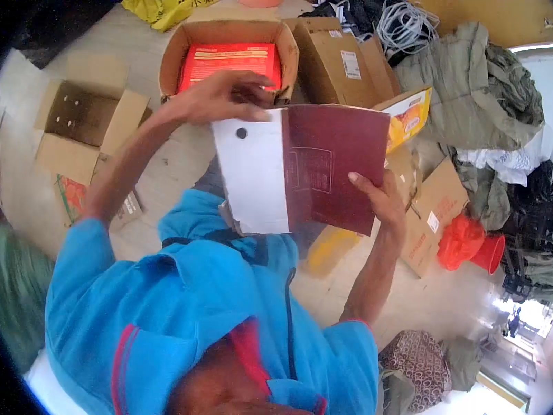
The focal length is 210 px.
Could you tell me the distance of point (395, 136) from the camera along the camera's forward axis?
63.4 cm

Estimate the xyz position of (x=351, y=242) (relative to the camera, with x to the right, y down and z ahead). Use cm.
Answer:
(28.2, 13.4, 76.4)

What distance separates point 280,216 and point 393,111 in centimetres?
47.4

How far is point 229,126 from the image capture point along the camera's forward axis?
311 millimetres

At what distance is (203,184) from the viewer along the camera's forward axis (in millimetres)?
477

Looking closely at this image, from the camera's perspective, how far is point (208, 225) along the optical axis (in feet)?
1.346

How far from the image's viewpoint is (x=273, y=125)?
12.31 inches

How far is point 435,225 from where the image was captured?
920mm

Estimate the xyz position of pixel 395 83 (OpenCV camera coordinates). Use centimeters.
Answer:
(44.1, -47.6, 61.5)

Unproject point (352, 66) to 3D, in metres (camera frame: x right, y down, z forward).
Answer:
(0.288, -0.560, 0.665)

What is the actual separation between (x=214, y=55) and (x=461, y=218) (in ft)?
4.667

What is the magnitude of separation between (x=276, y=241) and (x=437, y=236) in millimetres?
987

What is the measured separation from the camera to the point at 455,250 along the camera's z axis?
3.008 feet

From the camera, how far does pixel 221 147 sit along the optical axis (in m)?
0.330

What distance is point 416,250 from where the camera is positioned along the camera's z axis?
35.86 inches

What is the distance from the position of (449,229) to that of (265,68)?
1.213 metres
